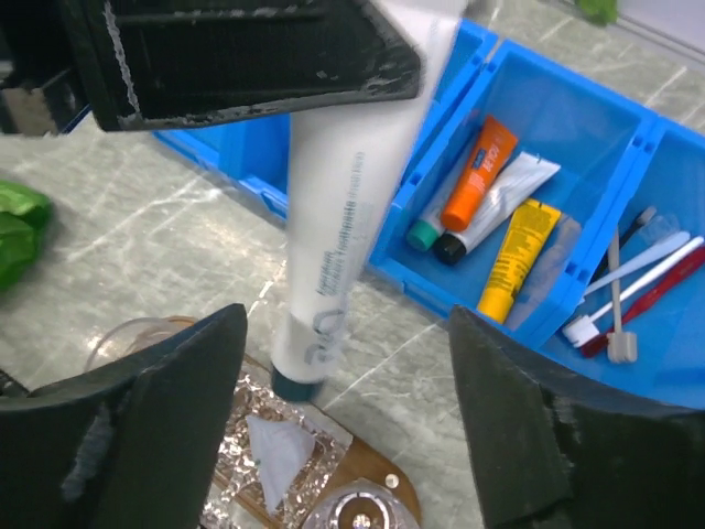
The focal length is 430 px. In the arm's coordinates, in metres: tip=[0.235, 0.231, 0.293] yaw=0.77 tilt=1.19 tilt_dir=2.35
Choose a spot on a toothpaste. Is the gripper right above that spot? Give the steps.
Toothpaste: at (329, 241)
Going straight down, the gripper lands at: (349, 328)
Offset right in the picture ≈ -0.005 m
Offset up in the picture ≈ 0.025 m
Picture right, in the arm's axes = (cos(yaw), sin(yaw)) = (cos(0.77), sin(0.77)) = (0.718, 0.696)
Picture up, in the arm's axes = (-sin(yaw), cos(yaw)) = (-0.696, 0.718)
Move = offset right · picture right + offset up · picture up = -0.005 · (0.718, 0.696) + 0.025 · (-0.696, 0.718) = (-0.021, 0.014) m
New position = tip + move = (0.235, 0.231) + (-0.021, 0.014) = (0.214, 0.245) m
Length of the move = √((-0.021)² + 0.014²) = 0.025 m
Lined up (within 0.02 m)? 0.025 ≥ 0.02, so no
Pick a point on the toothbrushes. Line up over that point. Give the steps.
Toothbrushes: at (652, 271)
Going straight down, the gripper lands at: (349, 328)
Offset right in the picture ≈ 0.289 m
Offset up in the picture ≈ 0.099 m
Picture right, in the arm's axes = (cos(yaw), sin(yaw)) = (cos(0.77), sin(0.77)) = (0.718, 0.696)
Picture up, in the arm's axes = (-sin(yaw), cos(yaw)) = (-0.696, 0.718)
Move = offset right · picture right + offset up · picture up = 0.289 · (0.718, 0.696) + 0.099 · (-0.696, 0.718) = (0.139, 0.272) m
New position = tip + move = (0.235, 0.231) + (0.139, 0.272) = (0.374, 0.503) m
Length of the move = √(0.139² + 0.272²) = 0.305 m
Lined up before the move (within 0.02 m)? 0.305 ≥ 0.02, so no
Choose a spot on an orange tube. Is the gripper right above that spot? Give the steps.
Orange tube: at (478, 165)
Going straight down, the gripper lands at: (349, 328)
Offset right in the picture ≈ 0.114 m
Offset up in the picture ≈ 0.198 m
Picture right, in the arm's axes = (cos(yaw), sin(yaw)) = (cos(0.77), sin(0.77)) = (0.718, 0.696)
Picture up, in the arm's axes = (-sin(yaw), cos(yaw)) = (-0.696, 0.718)
Move = offset right · picture right + offset up · picture up = 0.114 · (0.718, 0.696) + 0.198 · (-0.696, 0.718) = (-0.056, 0.222) m
New position = tip + move = (0.235, 0.231) + (-0.056, 0.222) = (0.179, 0.453) m
Length of the move = √((-0.056)² + 0.222²) = 0.229 m
Lined up (within 0.02 m)? 0.229 ≥ 0.02, so no
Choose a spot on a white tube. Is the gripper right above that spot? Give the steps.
White tube: at (500, 204)
Going straight down, the gripper lands at: (349, 328)
Offset right in the picture ≈ 0.140 m
Offset up in the picture ≈ 0.167 m
Picture right, in the arm's axes = (cos(yaw), sin(yaw)) = (cos(0.77), sin(0.77)) = (0.718, 0.696)
Picture up, in the arm's axes = (-sin(yaw), cos(yaw)) = (-0.696, 0.718)
Move = offset right · picture right + offset up · picture up = 0.140 · (0.718, 0.696) + 0.167 · (-0.696, 0.718) = (-0.016, 0.217) m
New position = tip + move = (0.235, 0.231) + (-0.016, 0.217) = (0.219, 0.448) m
Length of the move = √((-0.016)² + 0.217²) = 0.218 m
Lined up (within 0.02 m)? 0.218 ≥ 0.02, so no
